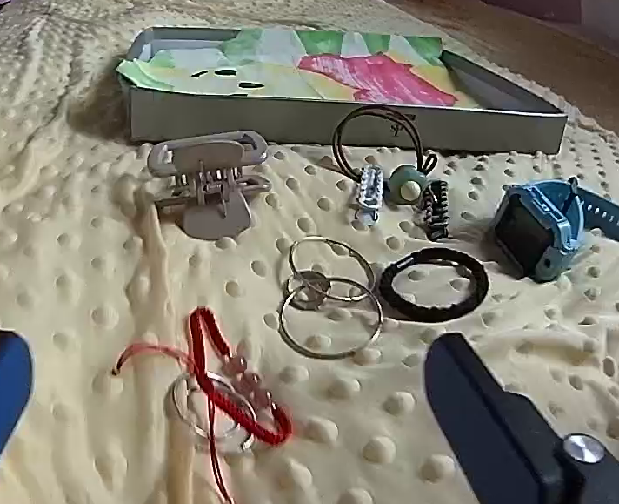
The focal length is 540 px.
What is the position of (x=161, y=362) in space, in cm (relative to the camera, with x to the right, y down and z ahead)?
(-5.4, 4.2, 19.3)

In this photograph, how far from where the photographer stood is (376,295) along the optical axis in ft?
0.84

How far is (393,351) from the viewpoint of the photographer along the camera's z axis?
22.1cm

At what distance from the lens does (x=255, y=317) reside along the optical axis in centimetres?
23.1

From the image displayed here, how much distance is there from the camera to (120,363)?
0.610 ft

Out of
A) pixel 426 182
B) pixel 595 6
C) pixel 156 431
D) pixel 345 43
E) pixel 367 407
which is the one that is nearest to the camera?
pixel 156 431

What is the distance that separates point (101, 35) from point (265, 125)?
30.5 centimetres

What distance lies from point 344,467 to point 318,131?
0.23 m

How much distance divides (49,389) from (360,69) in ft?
1.57

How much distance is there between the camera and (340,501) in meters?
0.17

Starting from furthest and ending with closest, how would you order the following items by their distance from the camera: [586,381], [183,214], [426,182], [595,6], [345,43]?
[595,6]
[345,43]
[426,182]
[183,214]
[586,381]

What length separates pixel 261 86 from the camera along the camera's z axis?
46.4cm

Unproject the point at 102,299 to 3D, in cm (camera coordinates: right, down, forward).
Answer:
(-8.3, 2.0, 20.5)

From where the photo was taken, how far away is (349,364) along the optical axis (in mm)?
216

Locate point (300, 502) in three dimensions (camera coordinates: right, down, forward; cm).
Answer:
(-0.1, 8.3, 16.5)

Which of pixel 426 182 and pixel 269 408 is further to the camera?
pixel 426 182

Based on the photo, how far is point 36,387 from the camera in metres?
0.16

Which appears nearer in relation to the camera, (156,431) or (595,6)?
(156,431)

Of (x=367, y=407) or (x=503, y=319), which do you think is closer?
(x=367, y=407)

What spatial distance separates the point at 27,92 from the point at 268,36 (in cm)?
27.8

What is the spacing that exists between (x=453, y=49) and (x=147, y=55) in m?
0.46

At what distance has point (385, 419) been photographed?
19.1cm

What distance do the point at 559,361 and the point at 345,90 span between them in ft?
1.16
